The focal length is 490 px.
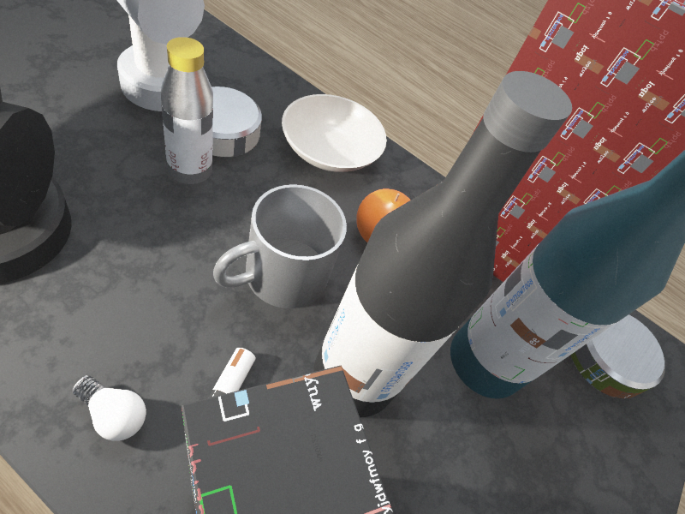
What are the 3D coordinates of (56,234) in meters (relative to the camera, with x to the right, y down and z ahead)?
(-0.245, -0.019, 0.421)

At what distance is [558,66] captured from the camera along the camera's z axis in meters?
0.371

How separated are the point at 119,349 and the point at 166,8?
0.324 meters

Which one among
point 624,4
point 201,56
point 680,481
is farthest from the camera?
point 680,481

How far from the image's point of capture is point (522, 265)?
37.1 centimetres

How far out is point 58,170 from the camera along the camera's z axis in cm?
49.1

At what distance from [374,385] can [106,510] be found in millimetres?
203

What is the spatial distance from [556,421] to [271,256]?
0.302 meters

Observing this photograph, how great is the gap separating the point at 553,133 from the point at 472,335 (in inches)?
10.35

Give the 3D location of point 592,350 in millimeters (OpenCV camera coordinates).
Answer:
(238, 89, 469)

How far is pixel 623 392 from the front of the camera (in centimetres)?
46.8

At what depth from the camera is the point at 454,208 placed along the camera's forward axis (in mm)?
237

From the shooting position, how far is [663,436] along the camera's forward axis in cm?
47.1

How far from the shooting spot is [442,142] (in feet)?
5.720

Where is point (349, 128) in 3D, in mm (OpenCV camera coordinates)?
(9, -159, 611)

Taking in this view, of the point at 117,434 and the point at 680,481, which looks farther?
the point at 680,481

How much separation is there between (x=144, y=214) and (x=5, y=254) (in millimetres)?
124

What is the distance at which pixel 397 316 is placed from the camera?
0.280 metres

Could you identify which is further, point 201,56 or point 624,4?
point 201,56

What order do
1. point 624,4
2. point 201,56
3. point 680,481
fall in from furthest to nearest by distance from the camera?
point 680,481
point 201,56
point 624,4

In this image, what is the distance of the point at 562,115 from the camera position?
193 millimetres

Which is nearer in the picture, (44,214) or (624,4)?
(624,4)

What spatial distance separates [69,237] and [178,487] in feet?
0.803
